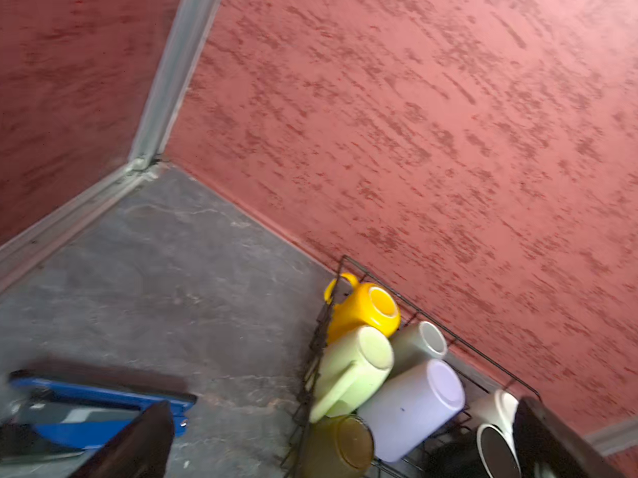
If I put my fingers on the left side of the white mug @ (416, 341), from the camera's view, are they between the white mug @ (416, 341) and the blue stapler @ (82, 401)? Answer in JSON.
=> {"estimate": "yes"}
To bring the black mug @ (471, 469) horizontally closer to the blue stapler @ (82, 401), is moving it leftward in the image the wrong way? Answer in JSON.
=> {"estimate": "no"}
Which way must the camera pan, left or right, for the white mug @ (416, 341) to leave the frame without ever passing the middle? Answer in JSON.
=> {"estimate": "left"}
